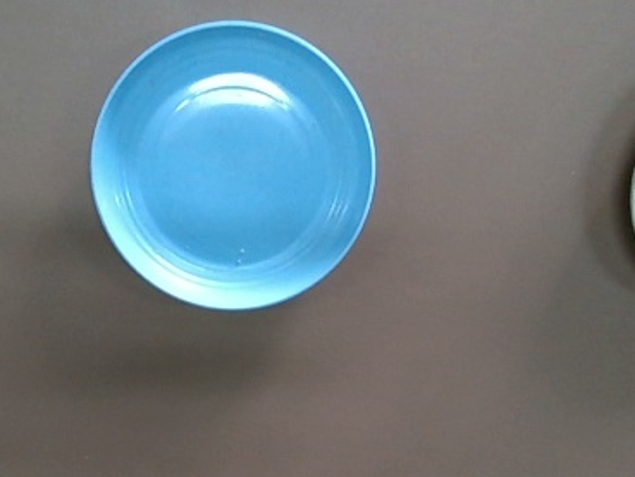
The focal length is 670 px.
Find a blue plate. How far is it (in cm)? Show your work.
Location: (234, 164)
Opposite edges: (233, 21), (233, 310)
Apparent span = 310 - 21 = 289 px
Real span ~ 20.0 cm
Distance from the camera = focal length * real span / apparent span = 670 * 20.0 / 289 = 46.4 cm
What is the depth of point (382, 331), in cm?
53.9
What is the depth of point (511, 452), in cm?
58.3
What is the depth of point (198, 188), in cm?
48.8
